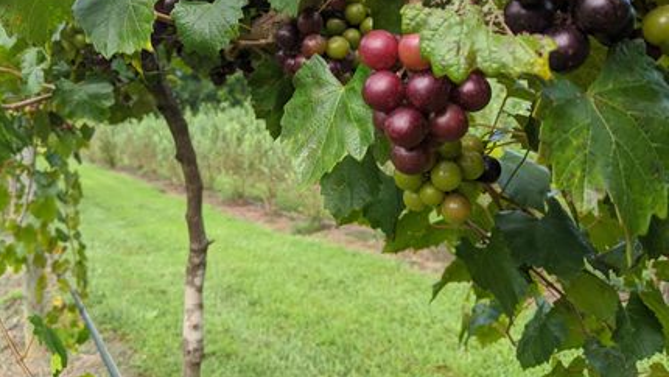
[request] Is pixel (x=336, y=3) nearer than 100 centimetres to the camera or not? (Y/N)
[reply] Y.
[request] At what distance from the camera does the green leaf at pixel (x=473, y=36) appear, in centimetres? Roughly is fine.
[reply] 50 centimetres.
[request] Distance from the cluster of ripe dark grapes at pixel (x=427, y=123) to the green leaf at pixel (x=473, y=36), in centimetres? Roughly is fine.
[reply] 6 centimetres.
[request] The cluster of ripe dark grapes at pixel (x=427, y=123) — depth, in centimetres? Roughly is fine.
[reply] 54 centimetres.
